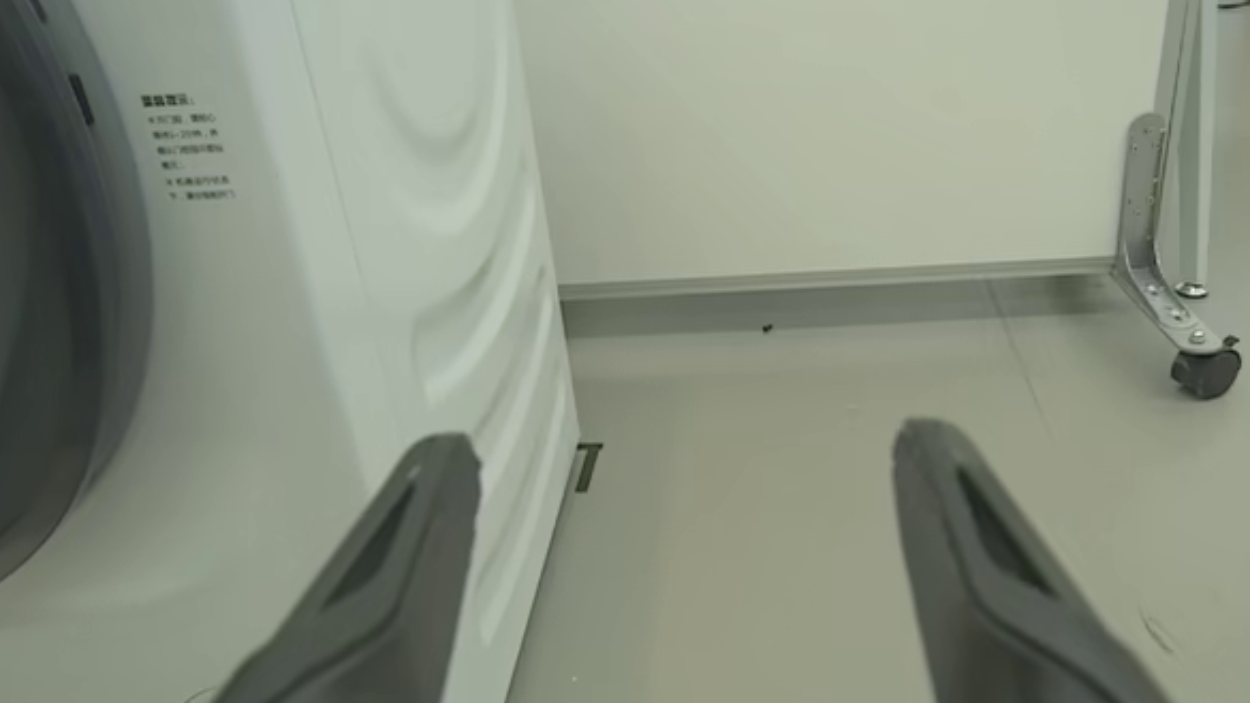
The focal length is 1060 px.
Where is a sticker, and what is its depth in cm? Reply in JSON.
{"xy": [186, 129], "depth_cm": 42.3}
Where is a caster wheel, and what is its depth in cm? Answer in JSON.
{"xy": [1201, 375], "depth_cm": 100.3}
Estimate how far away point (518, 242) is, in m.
0.750
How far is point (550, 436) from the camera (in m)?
0.842
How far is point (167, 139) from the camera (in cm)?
42.7
